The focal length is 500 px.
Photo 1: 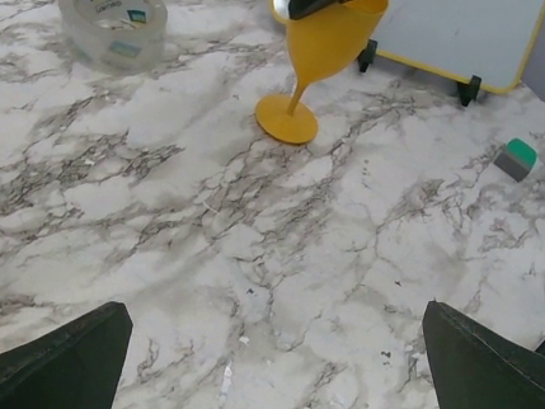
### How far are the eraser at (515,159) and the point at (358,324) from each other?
Best guess: 335 mm.

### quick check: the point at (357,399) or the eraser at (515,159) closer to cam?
That would be the point at (357,399).

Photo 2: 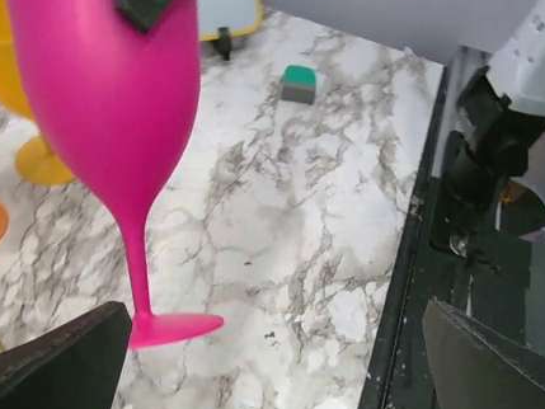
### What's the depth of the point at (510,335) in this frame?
Roughly 467 mm.

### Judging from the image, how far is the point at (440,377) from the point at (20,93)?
Close to 426 mm.

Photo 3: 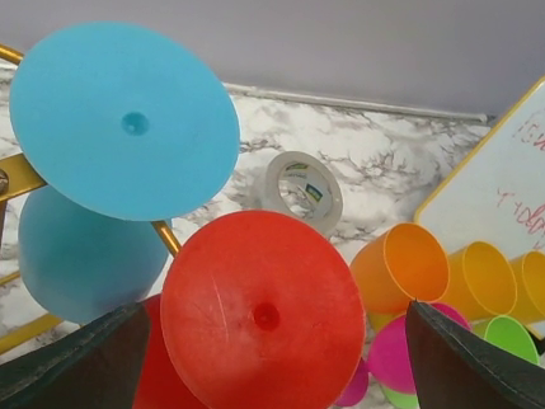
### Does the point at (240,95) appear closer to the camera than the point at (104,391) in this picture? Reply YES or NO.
NO

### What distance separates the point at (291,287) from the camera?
It's about 174 mm away.

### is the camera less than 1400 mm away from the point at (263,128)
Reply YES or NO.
YES

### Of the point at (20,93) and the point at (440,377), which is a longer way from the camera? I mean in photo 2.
The point at (20,93).

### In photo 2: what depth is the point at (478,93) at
That's 485 mm.

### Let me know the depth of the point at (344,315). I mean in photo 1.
Close to 457 mm.

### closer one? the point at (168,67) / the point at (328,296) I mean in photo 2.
It's the point at (168,67).

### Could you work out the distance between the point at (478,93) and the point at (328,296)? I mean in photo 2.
Straight line: 246 mm.

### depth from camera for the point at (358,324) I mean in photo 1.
I'd say 456 mm.

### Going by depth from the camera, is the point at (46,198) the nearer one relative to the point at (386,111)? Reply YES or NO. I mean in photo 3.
YES

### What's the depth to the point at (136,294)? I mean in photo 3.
280 mm from the camera.

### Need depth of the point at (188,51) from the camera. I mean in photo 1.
611 mm or so.

